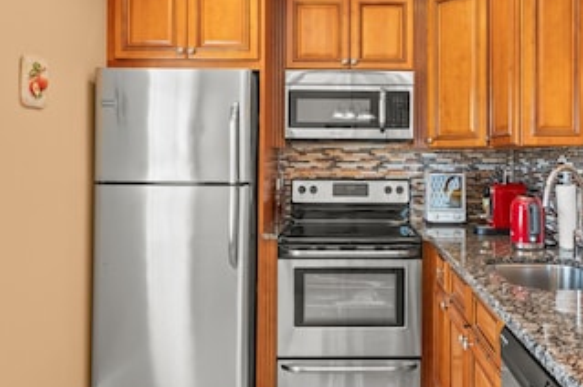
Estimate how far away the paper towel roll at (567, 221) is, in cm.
259.6
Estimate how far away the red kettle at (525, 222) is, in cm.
267.4
